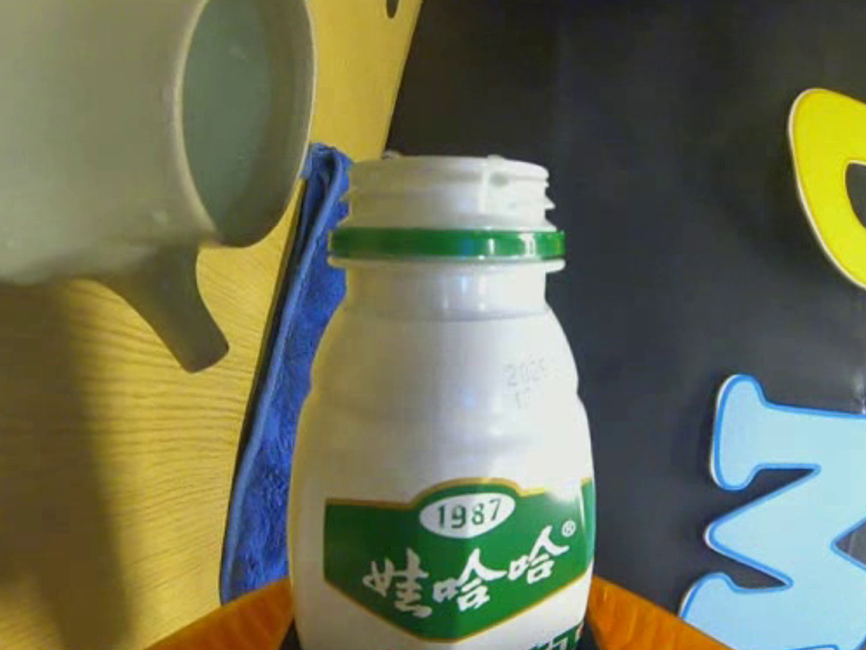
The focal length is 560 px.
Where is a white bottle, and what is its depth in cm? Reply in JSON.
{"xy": [443, 466], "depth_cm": 7.5}
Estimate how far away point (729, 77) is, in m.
0.504
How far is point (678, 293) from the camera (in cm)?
47.0
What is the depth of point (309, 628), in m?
0.089
